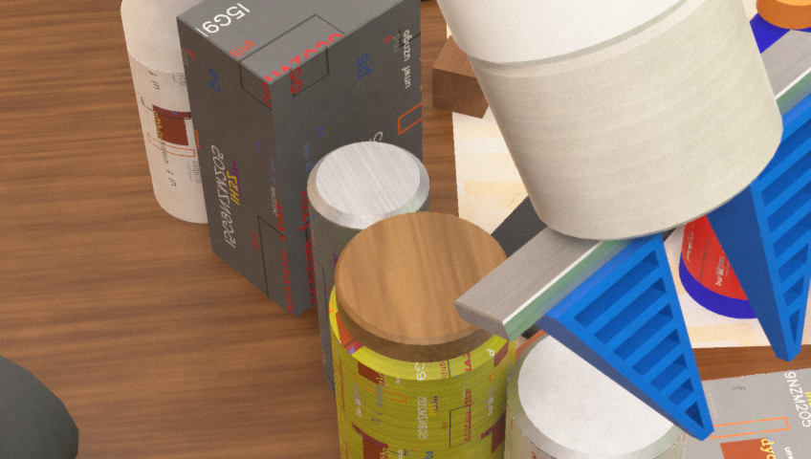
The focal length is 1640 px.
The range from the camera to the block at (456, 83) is 915 millimetres.
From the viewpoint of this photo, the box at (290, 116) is 736 millimetres away.
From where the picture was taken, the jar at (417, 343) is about 632 millimetres away.
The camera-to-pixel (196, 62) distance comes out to 755 millimetres.
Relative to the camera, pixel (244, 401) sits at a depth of 795 millimetres.
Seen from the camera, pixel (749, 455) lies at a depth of 748 millimetres.
